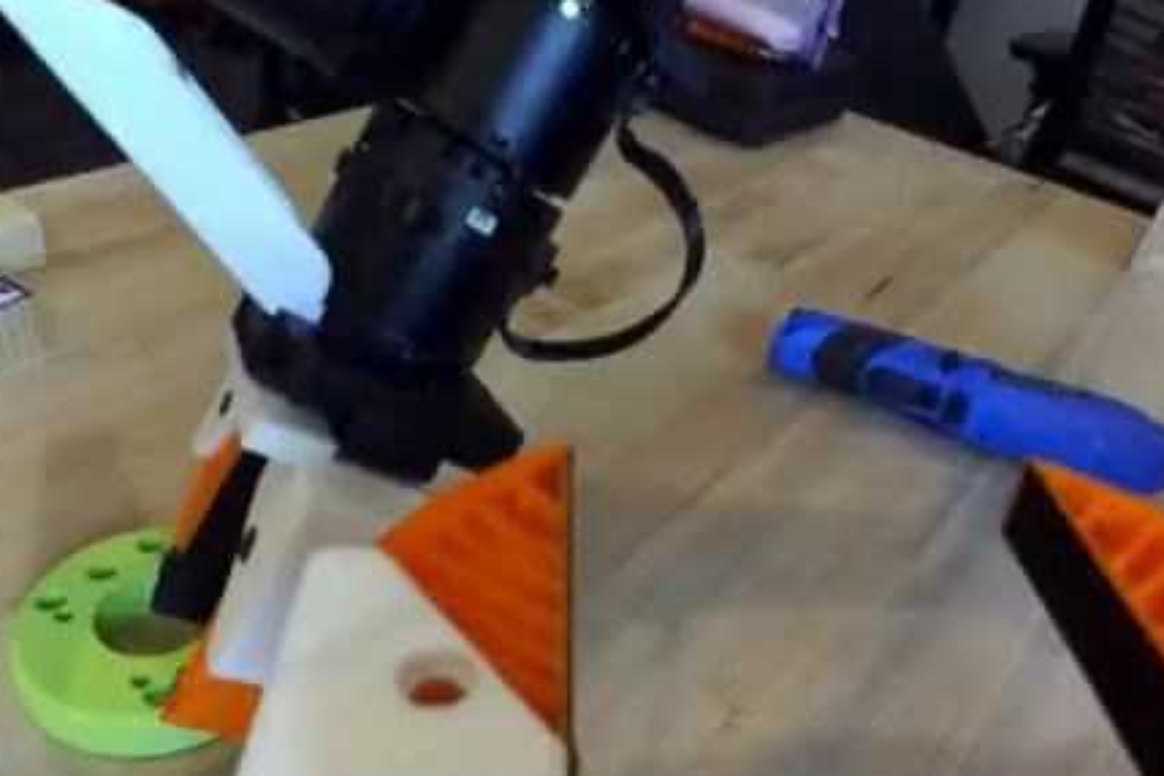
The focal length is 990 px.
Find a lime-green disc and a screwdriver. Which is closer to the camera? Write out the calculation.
Lime-green disc: pixel (93, 687), depth ≈ 31.7 cm
Screwdriver: pixel (1016, 416), depth ≈ 49.7 cm
Comparison: 31.7 < 49.7
Closer to the camera: lime-green disc
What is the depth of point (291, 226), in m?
0.238
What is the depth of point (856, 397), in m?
0.552
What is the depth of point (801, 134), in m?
0.900
